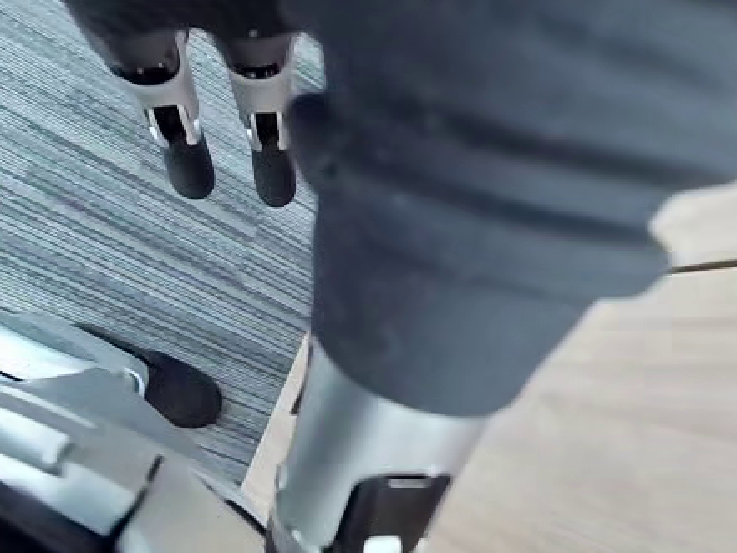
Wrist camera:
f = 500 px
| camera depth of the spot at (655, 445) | 9.7 inches. |
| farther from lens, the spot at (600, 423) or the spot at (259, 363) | The spot at (259, 363). |
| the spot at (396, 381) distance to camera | 1.8 inches. |
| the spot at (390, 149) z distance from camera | 1.6 inches. |
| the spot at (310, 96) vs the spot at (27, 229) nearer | The spot at (310, 96). |
